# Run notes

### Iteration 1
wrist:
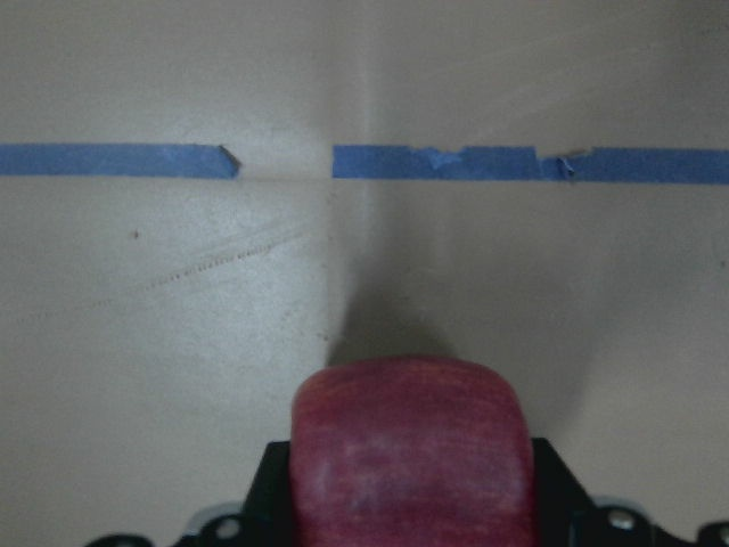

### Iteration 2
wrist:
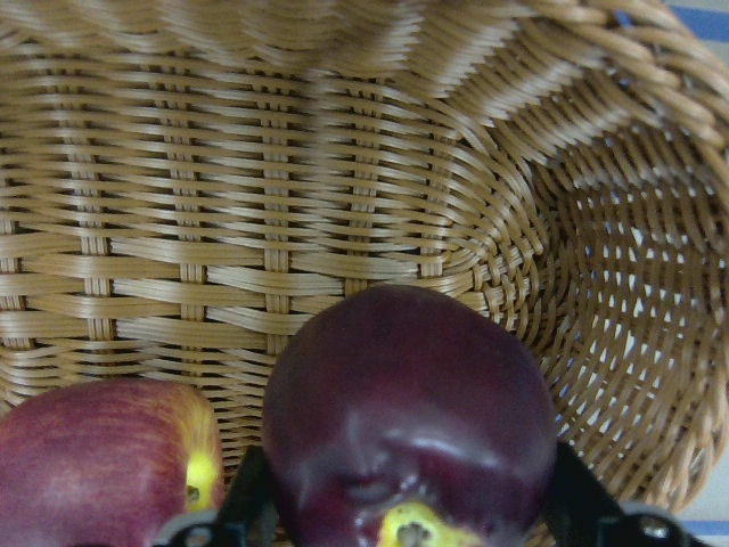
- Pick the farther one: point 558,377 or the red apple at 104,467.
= point 558,377
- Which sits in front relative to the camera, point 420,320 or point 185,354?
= point 420,320
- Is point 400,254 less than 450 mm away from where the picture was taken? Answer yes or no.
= yes
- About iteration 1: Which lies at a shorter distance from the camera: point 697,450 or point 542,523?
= point 542,523
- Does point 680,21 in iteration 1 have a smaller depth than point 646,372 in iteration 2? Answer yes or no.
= yes
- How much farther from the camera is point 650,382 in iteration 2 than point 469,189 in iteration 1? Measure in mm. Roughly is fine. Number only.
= 33
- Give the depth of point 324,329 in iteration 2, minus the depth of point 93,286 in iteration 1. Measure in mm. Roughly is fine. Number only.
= -35
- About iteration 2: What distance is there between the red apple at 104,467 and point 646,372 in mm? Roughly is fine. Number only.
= 186
